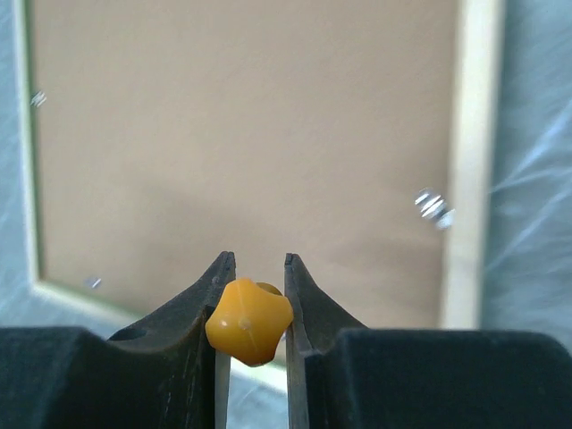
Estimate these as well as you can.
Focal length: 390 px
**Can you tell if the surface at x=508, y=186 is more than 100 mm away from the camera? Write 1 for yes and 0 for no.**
1

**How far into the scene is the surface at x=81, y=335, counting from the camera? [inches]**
1.3 in.

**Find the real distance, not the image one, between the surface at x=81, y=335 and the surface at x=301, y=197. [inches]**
8.1 in.

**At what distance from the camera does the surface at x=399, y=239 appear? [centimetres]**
20.7 cm.

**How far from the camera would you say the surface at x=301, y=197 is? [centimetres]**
23.6 cm.

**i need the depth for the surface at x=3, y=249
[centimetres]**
49.3 cm.

